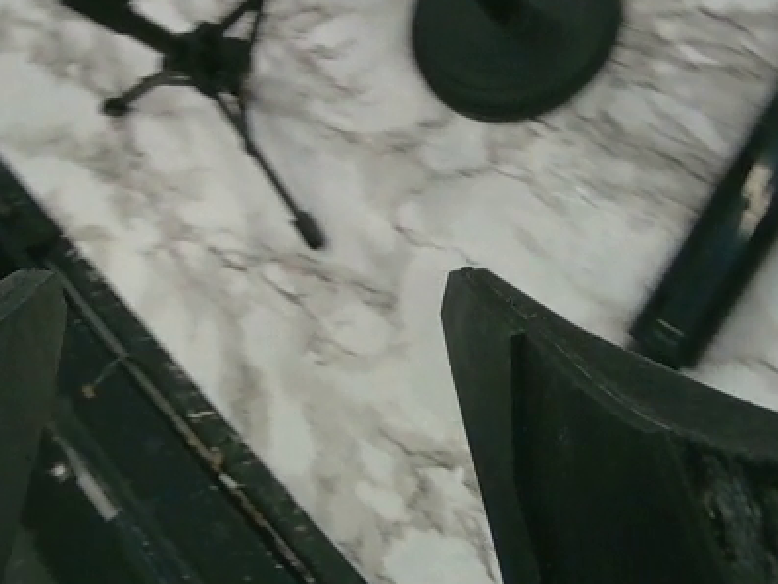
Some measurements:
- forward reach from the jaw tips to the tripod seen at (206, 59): 24.7 centimeters
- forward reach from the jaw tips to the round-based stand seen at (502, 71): 21.0 centimeters
